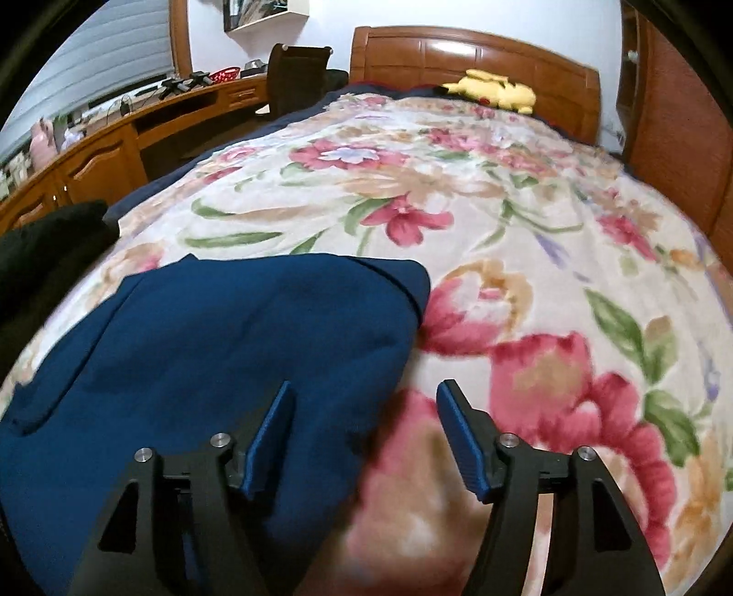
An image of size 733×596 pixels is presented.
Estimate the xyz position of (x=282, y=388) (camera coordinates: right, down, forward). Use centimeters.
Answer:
(-3.0, 3.2, 10.1)

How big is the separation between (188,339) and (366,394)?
3.27 inches

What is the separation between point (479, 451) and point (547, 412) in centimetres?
9.9

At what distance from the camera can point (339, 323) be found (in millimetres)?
127

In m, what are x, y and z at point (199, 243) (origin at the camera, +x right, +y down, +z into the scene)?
(-0.155, -0.056, 0.235)

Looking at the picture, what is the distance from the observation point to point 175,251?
0.226 m

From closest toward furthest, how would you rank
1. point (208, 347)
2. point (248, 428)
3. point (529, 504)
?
point (529, 504) → point (248, 428) → point (208, 347)

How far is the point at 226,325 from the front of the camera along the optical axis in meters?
0.118

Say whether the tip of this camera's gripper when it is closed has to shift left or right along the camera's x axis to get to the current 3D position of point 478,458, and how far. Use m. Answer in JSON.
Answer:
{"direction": "right", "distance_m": 0.032}

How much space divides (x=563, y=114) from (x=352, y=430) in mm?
1614

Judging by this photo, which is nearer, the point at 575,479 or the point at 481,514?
the point at 575,479

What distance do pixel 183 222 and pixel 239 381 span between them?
267 mm

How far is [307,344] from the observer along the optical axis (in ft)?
0.394

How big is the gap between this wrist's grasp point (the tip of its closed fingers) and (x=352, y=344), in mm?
20

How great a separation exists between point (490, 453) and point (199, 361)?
117mm

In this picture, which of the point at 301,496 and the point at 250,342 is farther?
the point at 250,342

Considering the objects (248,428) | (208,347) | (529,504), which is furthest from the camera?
(208,347)

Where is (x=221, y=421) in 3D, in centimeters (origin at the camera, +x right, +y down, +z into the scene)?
(-5.7, 4.8, 9.7)

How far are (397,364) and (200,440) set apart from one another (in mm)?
90

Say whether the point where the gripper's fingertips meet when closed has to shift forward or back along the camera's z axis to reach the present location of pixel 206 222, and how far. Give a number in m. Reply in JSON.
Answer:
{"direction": "forward", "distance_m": 0.142}

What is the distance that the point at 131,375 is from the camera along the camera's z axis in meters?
0.098

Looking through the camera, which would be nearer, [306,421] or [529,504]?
[529,504]

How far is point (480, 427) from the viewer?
0.081 metres

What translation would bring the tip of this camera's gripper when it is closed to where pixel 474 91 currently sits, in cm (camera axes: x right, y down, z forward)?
(48.2, -95.1, 79.5)

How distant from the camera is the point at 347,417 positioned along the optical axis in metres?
0.104

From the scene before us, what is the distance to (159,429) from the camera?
0.288 feet

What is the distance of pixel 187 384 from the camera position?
0.102 meters
